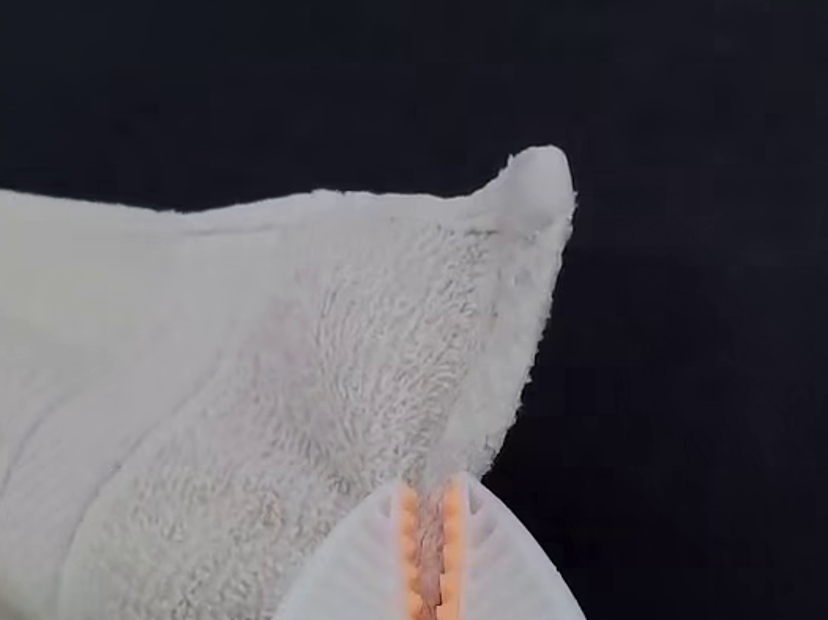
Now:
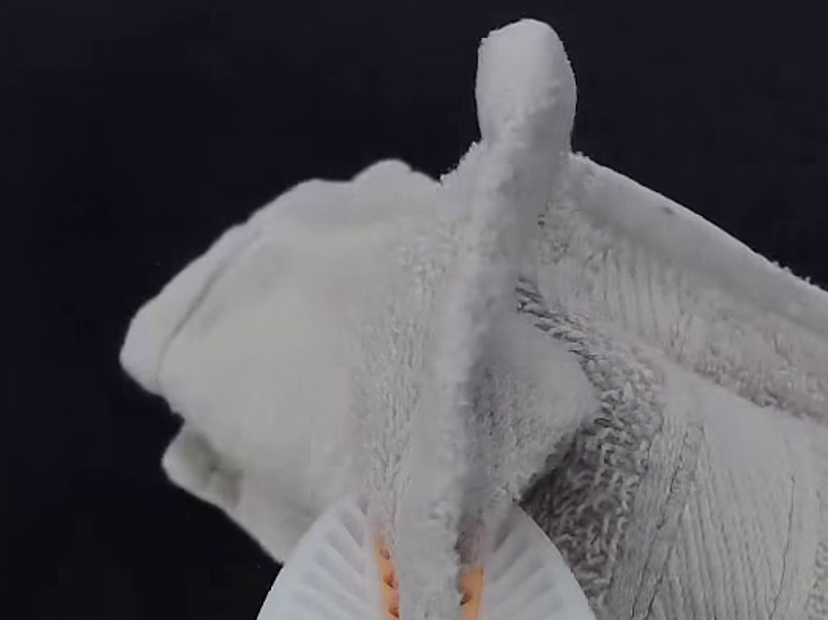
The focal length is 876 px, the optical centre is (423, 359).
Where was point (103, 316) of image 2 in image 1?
out of view
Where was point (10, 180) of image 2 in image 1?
out of view
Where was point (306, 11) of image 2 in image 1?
out of view
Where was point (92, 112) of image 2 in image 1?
out of view
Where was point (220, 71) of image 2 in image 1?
out of view
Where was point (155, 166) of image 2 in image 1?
out of view
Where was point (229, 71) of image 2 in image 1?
out of view
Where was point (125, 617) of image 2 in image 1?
out of view
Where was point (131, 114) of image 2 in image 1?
out of view
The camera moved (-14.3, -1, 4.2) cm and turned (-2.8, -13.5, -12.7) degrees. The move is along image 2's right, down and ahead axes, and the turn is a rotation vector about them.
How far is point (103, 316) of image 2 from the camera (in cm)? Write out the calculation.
Same point in image 1: out of view, so can't triangulate
Depth by eye ≈ 28.8 cm
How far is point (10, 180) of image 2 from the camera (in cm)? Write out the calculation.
Same point in image 1: out of view, so can't triangulate
Depth by eye ≈ 34.7 cm
